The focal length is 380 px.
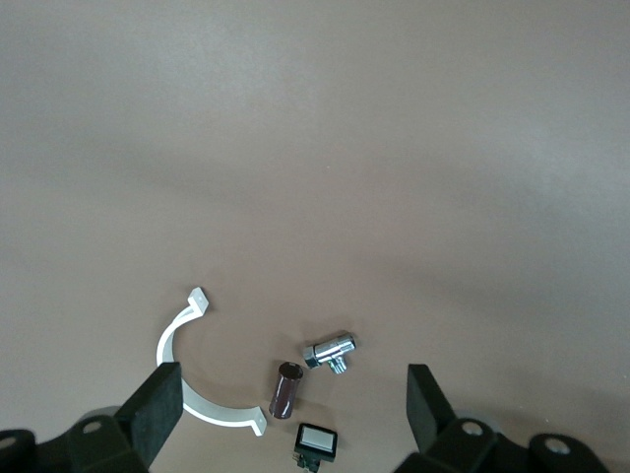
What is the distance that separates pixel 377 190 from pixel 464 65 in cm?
13.7

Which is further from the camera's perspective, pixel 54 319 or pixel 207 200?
pixel 54 319

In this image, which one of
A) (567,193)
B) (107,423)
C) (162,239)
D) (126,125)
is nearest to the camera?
(107,423)

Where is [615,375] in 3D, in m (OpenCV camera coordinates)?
(0.330, 0.150, 0.419)

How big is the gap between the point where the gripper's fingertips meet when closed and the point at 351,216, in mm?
252

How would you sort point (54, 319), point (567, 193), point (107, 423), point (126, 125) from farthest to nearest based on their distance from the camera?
point (54, 319), point (126, 125), point (567, 193), point (107, 423)

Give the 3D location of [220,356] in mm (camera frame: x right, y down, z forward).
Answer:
(-119, 142, 467)

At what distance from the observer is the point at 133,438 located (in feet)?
0.373

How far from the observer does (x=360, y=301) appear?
0.424 metres

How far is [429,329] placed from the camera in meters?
0.426

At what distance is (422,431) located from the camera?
127 mm

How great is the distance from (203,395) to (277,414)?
0.350 ft

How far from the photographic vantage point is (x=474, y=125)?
0.358 metres

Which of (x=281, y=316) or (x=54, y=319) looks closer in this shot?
(x=281, y=316)

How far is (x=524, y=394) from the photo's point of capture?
43.8 cm

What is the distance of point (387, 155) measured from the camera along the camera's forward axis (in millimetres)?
375

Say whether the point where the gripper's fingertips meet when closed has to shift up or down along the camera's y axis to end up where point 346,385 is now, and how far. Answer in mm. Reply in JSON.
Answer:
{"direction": "down", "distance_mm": 113}

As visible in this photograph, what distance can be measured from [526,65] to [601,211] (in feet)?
0.524

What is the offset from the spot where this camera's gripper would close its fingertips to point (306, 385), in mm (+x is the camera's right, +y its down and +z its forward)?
(-4, 115, 302)

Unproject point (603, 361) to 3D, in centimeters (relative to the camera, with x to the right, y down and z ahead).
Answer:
(31.4, 13.2, 41.5)

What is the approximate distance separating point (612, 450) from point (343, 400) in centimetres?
32.1

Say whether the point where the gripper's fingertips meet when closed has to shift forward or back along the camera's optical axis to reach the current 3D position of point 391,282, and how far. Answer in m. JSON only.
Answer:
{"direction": "forward", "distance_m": 0.250}

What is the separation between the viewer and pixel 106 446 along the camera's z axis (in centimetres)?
9.6

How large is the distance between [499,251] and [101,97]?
438mm

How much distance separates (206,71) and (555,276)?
40.9 centimetres

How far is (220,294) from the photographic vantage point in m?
0.441

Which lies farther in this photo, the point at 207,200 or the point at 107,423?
the point at 207,200
